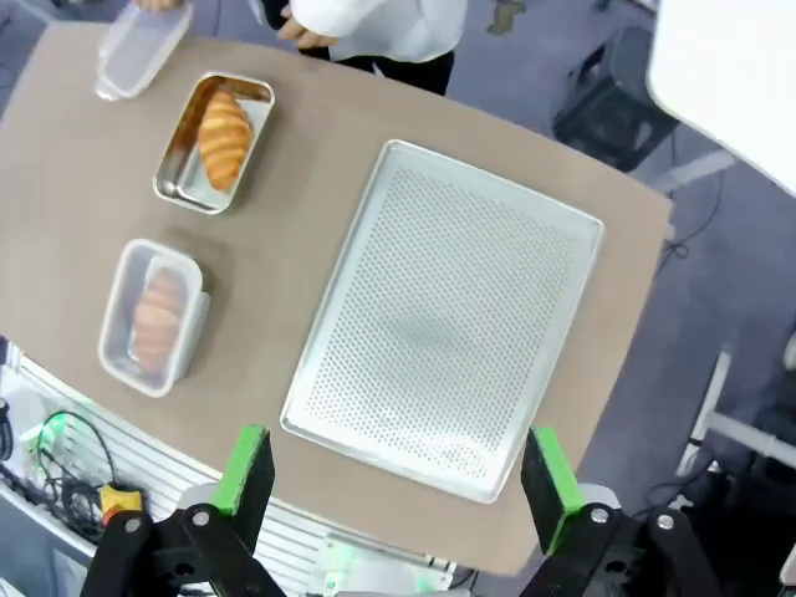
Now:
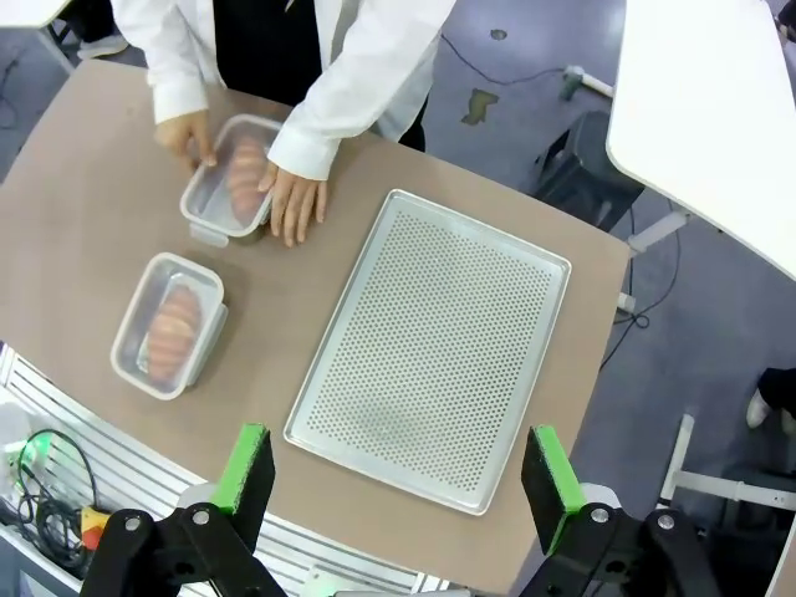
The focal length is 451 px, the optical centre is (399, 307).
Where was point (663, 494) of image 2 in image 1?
[694, 435]
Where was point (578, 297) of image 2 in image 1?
[610, 263]
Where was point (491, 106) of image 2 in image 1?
[519, 16]
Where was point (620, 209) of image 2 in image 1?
[661, 132]
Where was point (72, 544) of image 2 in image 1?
[98, 518]
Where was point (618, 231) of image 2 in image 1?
[659, 158]
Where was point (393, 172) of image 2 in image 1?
[390, 118]
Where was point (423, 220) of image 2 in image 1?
[427, 175]
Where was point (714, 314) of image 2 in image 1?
[757, 246]
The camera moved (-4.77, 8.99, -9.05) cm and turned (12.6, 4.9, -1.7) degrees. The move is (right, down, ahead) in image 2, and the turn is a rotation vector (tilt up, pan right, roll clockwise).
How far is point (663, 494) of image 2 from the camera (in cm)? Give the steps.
Same point in image 1: (694, 435)
Lens distortion: too large to triangulate
Depth by eye ≈ 143.5 cm
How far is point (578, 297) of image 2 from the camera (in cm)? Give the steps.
Same point in image 1: (610, 263)
Lens distortion: too large to triangulate
Depth by eye ≈ 67.0 cm
